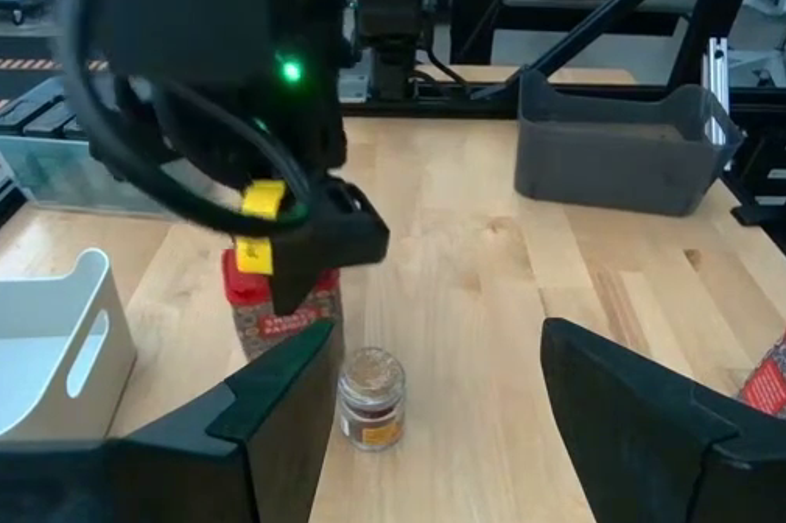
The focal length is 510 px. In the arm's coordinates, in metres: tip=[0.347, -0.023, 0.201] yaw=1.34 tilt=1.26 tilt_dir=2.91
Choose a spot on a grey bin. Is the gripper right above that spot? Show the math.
Grey bin: at (624, 154)
Where the gripper would land: below the image
Offset right in the image ≈ 0.202 m
Offset up in the image ≈ 0.346 m
Image right, in the arm's axes = (cos(yaw), sin(yaw)) = (cos(1.34), sin(1.34)) = (0.229, 0.973)
Image up, in the arm's axes = (-sin(yaw), cos(yaw)) = (-0.973, 0.229)
Move = offset right × image right + offset up × image up = 0.202 × (0.229, 0.973) + 0.346 × (-0.973, 0.229) = (-0.290, 0.276) m
New position = tip + move = (0.347, -0.023) + (-0.290, 0.276) = (0.057, 0.253) m
Distance to move = √((-0.290)² + 0.276²) = 0.400 m
Lined up (within 0.02 m)? 0.400 ≥ 0.02, so no
